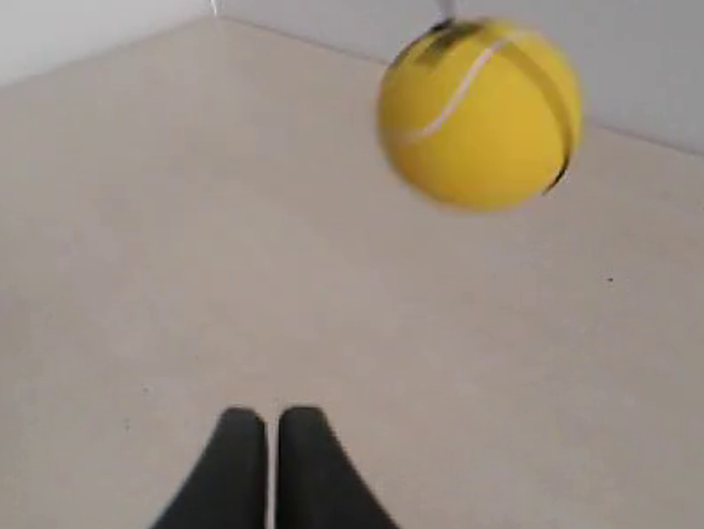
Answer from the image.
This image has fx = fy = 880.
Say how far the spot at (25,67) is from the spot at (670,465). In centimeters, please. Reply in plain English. Straight-line distance, the spot at (25,67) to the spot at (670,465): 79.5 cm.
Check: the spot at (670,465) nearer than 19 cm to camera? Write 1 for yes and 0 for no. 0
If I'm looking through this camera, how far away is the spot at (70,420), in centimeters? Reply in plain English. The spot at (70,420) sits 43.0 cm from the camera.
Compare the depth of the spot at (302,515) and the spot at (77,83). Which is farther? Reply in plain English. For the spot at (302,515) versus the spot at (77,83), the deeper object is the spot at (77,83).
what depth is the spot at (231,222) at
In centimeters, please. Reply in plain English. The spot at (231,222) appears at a camera distance of 59.5 cm.
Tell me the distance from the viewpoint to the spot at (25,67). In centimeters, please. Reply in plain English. Measured from the camera, the spot at (25,67) is 92.8 cm away.
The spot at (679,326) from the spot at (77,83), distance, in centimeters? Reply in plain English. Straight-line distance, the spot at (679,326) to the spot at (77,83): 70.2 cm.
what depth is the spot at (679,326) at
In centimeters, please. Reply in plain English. The spot at (679,326) appears at a camera distance of 43.9 cm.
